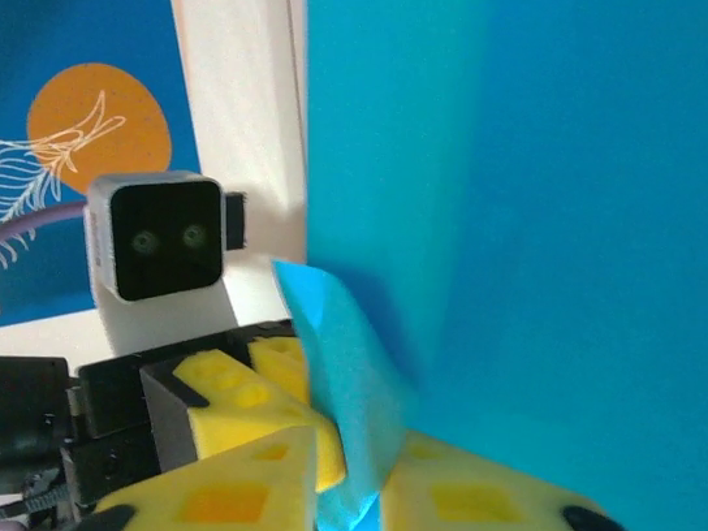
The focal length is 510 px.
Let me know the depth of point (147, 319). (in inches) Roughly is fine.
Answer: 7 inches.
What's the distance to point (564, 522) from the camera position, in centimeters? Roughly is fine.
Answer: 6 centimeters.
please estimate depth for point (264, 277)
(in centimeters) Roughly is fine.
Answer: 75 centimeters.
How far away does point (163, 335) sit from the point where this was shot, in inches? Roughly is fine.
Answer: 8 inches.
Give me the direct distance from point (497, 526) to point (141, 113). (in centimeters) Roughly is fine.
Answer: 66 centimeters.
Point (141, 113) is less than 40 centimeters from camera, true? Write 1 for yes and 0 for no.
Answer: 0
